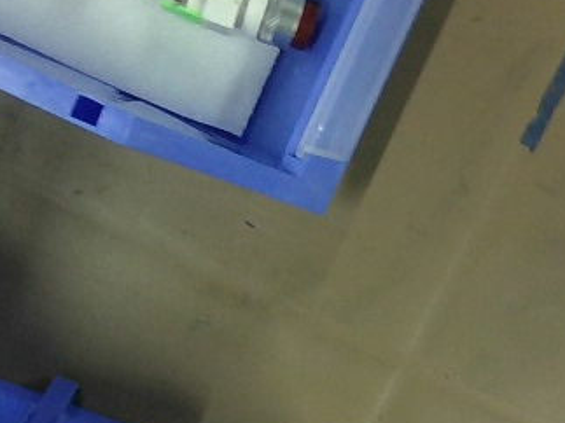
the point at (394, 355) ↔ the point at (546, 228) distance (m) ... 0.11
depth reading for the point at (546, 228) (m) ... 0.44
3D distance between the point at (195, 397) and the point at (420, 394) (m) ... 0.12
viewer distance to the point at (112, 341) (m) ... 0.43
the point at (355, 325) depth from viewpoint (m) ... 0.44
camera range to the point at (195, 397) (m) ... 0.44
